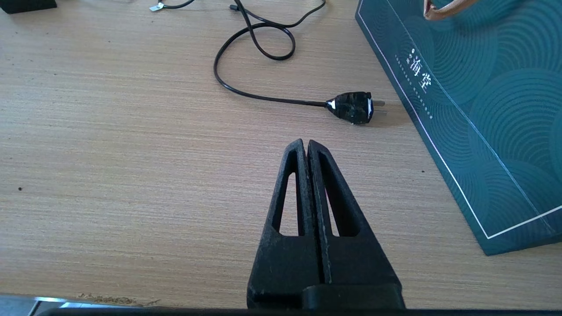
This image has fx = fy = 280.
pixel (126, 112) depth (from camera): 28.0 cm
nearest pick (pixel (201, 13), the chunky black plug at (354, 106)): the chunky black plug at (354, 106)
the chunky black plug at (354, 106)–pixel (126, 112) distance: 22.2 cm
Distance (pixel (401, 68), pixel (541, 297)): 22.1 cm
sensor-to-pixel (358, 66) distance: 32.1 cm
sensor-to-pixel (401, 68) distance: 28.8 cm
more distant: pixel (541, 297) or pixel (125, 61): pixel (125, 61)
